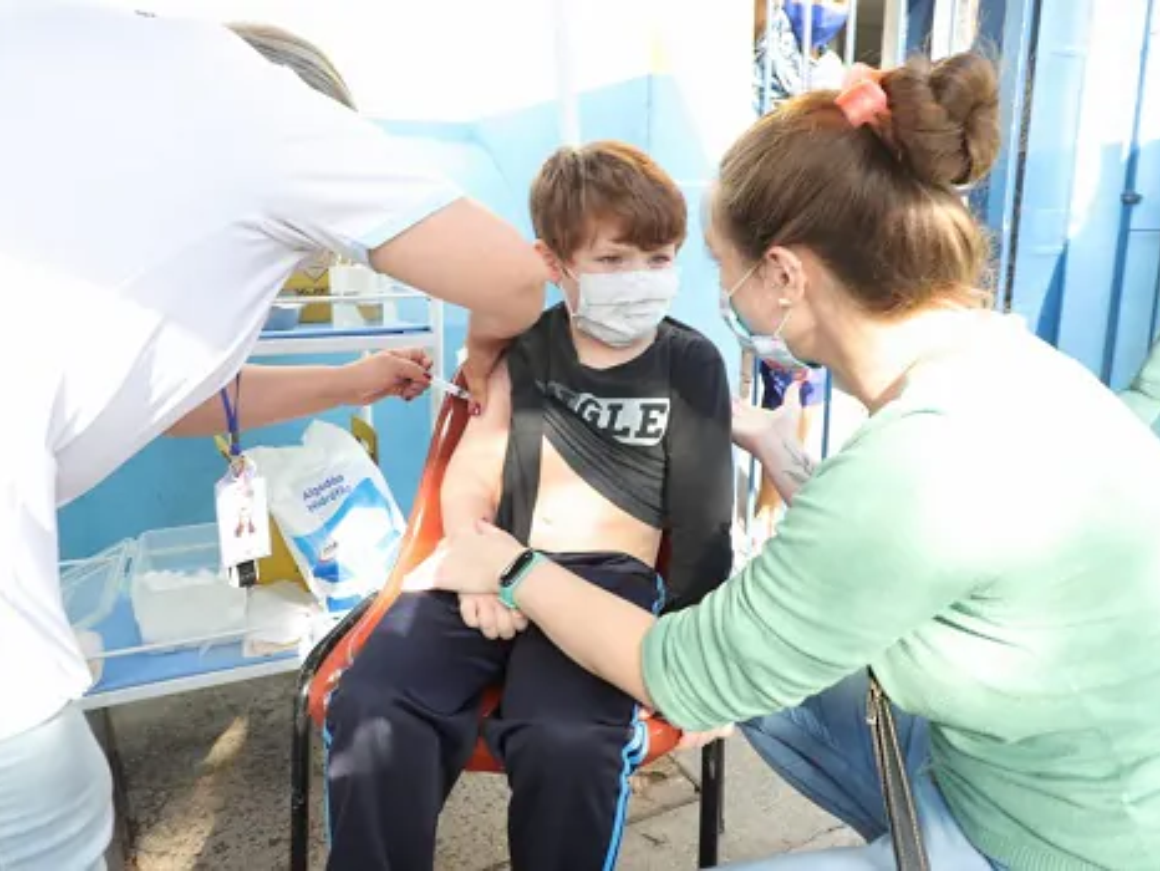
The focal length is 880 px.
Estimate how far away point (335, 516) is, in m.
1.695
